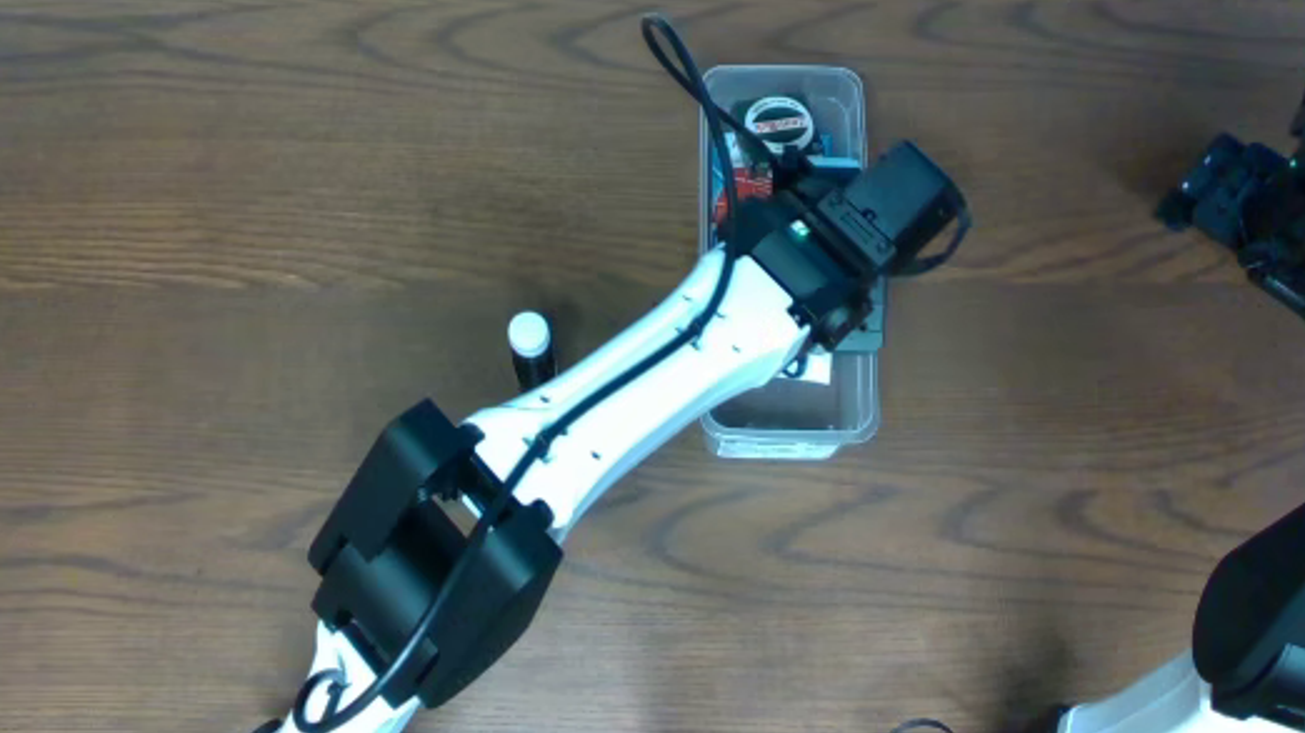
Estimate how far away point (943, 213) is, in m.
0.640
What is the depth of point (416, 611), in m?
0.502
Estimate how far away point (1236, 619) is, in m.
0.488
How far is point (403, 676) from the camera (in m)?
0.507
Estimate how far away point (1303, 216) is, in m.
0.620
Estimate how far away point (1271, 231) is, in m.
0.666
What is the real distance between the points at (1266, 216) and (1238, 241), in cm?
4.8
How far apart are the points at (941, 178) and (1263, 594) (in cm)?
25.7
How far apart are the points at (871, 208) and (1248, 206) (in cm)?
26.9
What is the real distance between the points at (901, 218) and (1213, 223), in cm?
24.3
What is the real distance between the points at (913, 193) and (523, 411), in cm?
26.1
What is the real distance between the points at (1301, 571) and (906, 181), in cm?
27.1
